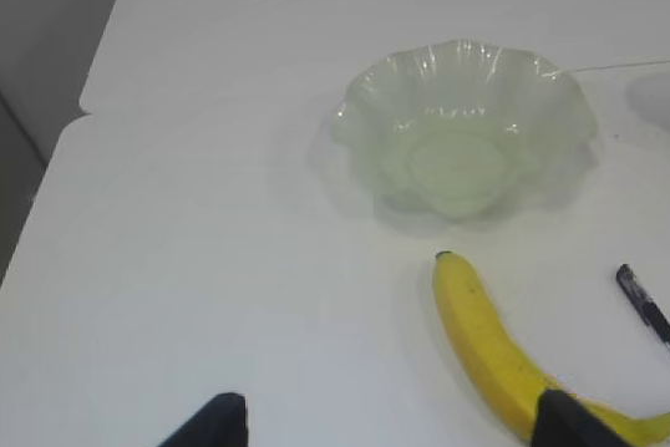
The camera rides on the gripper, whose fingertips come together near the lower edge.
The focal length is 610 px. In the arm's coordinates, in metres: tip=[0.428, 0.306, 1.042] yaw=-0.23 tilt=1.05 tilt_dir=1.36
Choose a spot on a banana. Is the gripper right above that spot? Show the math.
Banana: at (490, 344)
Where the gripper would land: below the picture
Error right in the picture ≈ 0.060 m
Error up in the picture ≈ 0.165 m
Picture right, in the arm's axes = (cos(yaw), sin(yaw)) = (cos(-0.23), sin(-0.23)) = (0.974, -0.228)
Picture up, in the arm's axes = (-sin(yaw), cos(yaw)) = (0.228, 0.974)
Move = error right * picture right + error up * picture up = 0.060 * (0.974, -0.228) + 0.165 * (0.228, 0.974) = (0.096, 0.147) m
Target = tip + move = (0.428, 0.306) + (0.096, 0.147) = (0.524, 0.453) m
Distance to move = sqrt(0.096^2 + 0.147^2) = 0.176 m
Lined up (within 0.02 m)? 0.176 >= 0.02, so no
